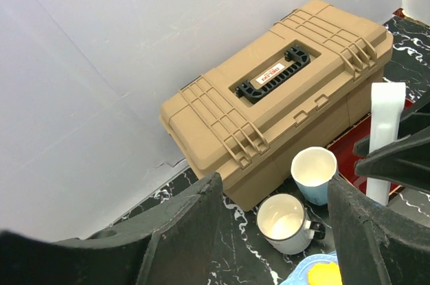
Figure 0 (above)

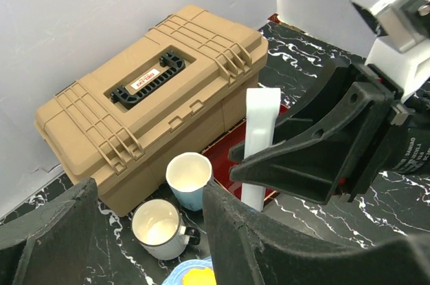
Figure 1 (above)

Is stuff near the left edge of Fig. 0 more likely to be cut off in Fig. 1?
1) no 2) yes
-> 2) yes
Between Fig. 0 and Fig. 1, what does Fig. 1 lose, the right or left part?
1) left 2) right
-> 1) left
